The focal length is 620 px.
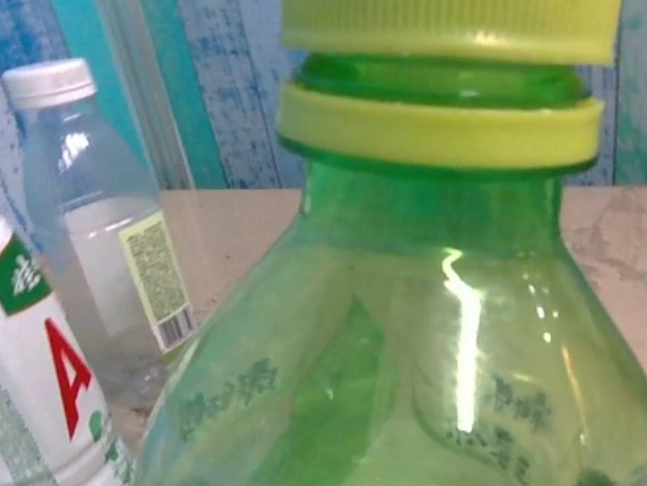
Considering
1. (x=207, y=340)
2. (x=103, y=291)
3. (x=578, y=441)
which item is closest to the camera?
(x=578, y=441)

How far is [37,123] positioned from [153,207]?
2.75 inches

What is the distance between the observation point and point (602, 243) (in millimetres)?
477

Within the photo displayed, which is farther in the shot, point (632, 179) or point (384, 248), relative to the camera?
point (632, 179)

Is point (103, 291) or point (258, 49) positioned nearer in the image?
point (103, 291)

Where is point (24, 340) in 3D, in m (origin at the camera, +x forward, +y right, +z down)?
(0.248, -0.115, 0.038)

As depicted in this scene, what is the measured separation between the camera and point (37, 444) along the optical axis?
0.838 ft

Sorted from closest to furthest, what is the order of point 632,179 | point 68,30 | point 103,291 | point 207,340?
point 207,340 < point 103,291 < point 632,179 < point 68,30

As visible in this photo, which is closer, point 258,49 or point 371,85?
point 371,85

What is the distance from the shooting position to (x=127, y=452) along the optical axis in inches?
12.04

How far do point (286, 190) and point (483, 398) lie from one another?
2.234 feet

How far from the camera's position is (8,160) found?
2.173 ft

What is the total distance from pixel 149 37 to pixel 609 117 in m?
0.546

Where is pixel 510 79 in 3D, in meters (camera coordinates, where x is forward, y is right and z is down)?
(0.050, 0.015, -0.013)

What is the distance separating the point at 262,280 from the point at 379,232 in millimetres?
17

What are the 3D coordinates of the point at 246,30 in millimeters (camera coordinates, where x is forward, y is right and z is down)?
(740, -86, -243)

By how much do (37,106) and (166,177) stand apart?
1.741ft

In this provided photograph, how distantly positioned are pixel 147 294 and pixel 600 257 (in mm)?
328

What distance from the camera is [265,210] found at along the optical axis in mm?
675

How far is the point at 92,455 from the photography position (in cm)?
27.5

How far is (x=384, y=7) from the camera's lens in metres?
0.049

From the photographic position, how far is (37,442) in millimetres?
255

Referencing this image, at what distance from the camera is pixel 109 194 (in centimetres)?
34.1
